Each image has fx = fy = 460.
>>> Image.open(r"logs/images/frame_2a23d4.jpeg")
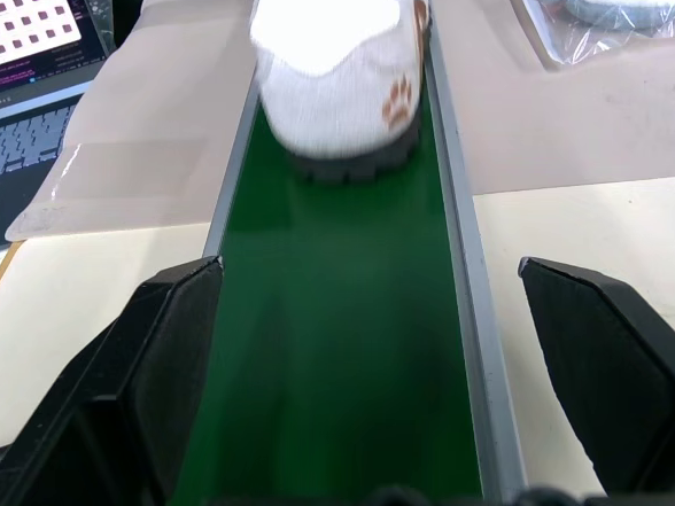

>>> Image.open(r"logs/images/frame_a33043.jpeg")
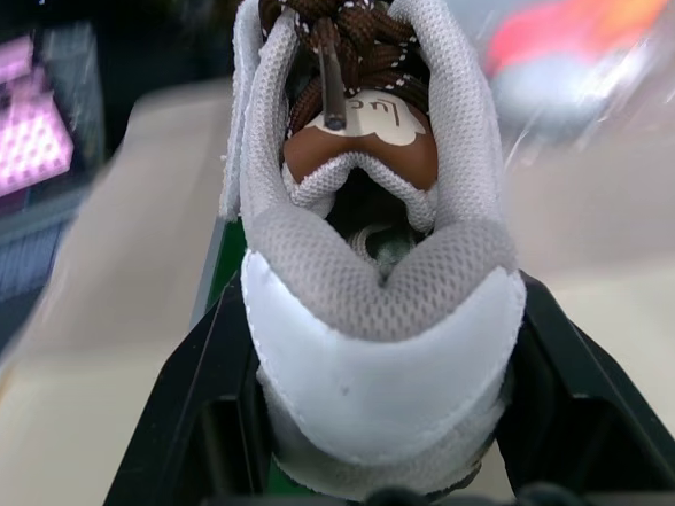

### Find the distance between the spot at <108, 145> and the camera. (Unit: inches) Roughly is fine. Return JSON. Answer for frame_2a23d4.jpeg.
{"answer_in": 12}

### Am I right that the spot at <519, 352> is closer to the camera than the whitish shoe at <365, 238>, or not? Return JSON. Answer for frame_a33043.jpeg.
{"answer": true}

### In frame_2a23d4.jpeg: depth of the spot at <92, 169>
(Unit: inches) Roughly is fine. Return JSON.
{"answer_in": 12}

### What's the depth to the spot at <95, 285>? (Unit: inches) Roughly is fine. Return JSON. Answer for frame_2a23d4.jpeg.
{"answer_in": 9}

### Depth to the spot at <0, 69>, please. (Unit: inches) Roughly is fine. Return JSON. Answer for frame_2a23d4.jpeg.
{"answer_in": 20}

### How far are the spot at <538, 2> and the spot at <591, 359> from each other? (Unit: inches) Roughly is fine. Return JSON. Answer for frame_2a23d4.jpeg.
{"answer_in": 13}

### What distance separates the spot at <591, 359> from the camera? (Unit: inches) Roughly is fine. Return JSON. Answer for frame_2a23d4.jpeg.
{"answer_in": 3}

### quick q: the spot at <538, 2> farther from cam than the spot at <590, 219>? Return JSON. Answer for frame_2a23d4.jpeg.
{"answer": true}

